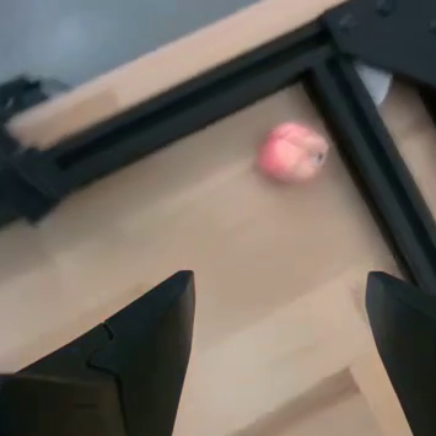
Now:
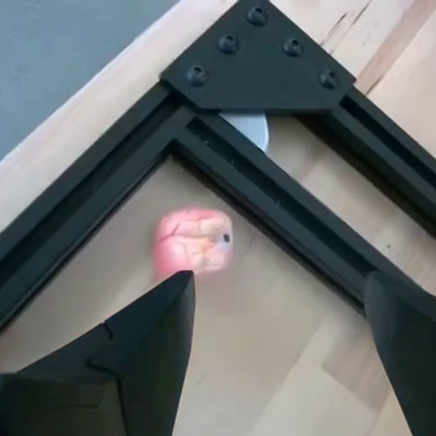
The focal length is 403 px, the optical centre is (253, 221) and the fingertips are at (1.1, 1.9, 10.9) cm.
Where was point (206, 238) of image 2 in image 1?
[305, 151]
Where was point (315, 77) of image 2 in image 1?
out of view
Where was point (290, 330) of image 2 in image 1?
[336, 253]
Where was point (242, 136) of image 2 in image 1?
[363, 87]
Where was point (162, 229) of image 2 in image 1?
[276, 131]
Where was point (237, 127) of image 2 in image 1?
[363, 77]
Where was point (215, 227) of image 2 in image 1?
[315, 146]
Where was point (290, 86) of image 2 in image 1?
[422, 59]
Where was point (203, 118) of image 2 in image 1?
[339, 59]
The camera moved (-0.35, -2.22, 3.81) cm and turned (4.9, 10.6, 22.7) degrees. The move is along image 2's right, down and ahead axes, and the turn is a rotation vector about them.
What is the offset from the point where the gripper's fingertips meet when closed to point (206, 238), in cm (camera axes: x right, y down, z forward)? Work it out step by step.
In image 1: (305, 151)
Lens distortion: small
With the camera's turn undone = (305, 151) rotated by (-4.9, -10.6, -22.7) degrees = (208, 185)
Disparity in y = 185 - 238 = -53 px
Pixels from centre = 185 - 221 = -36 px
Depth = (focal length * move down - pixels from centre * move ahead) / disparity = (403 * (-2.22) - (-36) * 3.81) / (-53) = (-894.66 - (-137.16)) / (-53) = -757.5 / (-53) = 14.3 cm
Right of the camera = (x - centre x) * depth / focal length = (206 - 253) * 14.3 / 403 = -1.7 cm
Down from the camera = (y - centre y) * depth / focal length = (238 - 221) * 14.3 / 403 = 0.6 cm
From the fingertips = (right, down, depth) - fingertips = (-1.7, 0.6, 14.3) - (1.1, 1.9, 10.9) = (-2.8, -1.3, 3.4) cm
Between the fingers? no
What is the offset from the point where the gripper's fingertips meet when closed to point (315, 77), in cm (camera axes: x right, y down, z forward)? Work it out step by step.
In image 1: out of view, so can't triangulate
Estimated depth ≈ 17.0 cm
Right of the camera = (x - centre x) * depth / focal length = (315 - 253) * 17.0 / 403 = 2.6 cm
Down from the camera = (y - centre y) * depth / focal length = (77 - 221) * 17.0 / 403 = -6.1 cm
From the fingertips = (right, down, depth) - fingertips = (2.6, -6.1, 17.0) - (1.1, 1.9, 10.9) = (1.5, -8.0, 6.1) cm
Between the fingers? no
